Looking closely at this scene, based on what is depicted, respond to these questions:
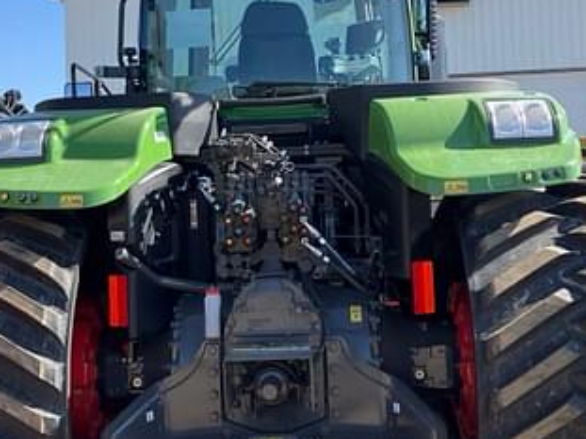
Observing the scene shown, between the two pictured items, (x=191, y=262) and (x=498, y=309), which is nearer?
(x=498, y=309)

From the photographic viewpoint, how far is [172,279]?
3.22 metres

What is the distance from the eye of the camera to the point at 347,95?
3459mm

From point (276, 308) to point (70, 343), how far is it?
67cm

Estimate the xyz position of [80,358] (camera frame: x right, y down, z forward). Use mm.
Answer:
(-742, 483, 3196)

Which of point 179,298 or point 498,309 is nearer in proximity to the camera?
point 498,309

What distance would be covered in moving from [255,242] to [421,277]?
579 mm

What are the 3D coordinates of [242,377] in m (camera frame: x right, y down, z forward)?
(-0.17, 0.52, 3.02)

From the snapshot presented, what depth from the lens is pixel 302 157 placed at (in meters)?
3.59

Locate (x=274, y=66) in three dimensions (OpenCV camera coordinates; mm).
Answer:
(-85, -691, 4077)

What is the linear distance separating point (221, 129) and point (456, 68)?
517 inches

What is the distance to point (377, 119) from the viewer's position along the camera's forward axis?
3151 mm

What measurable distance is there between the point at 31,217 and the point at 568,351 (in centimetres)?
181

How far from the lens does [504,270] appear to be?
2.84m

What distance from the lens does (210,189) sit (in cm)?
353

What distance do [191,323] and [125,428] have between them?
0.43 metres

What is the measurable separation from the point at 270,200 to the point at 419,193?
1.67ft

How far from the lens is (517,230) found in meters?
2.95

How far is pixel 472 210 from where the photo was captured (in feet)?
10.1

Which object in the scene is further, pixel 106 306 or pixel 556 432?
pixel 106 306

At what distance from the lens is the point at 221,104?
3898mm
